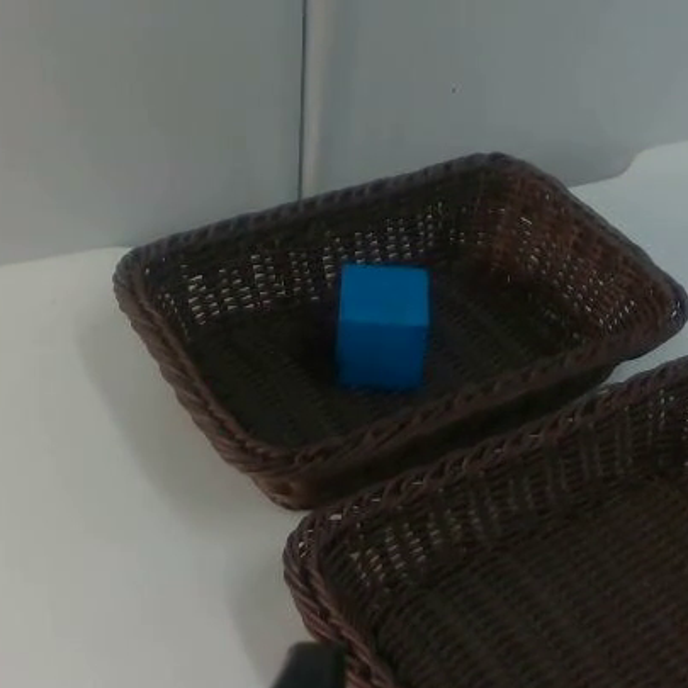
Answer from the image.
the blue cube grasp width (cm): 5
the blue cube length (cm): 7
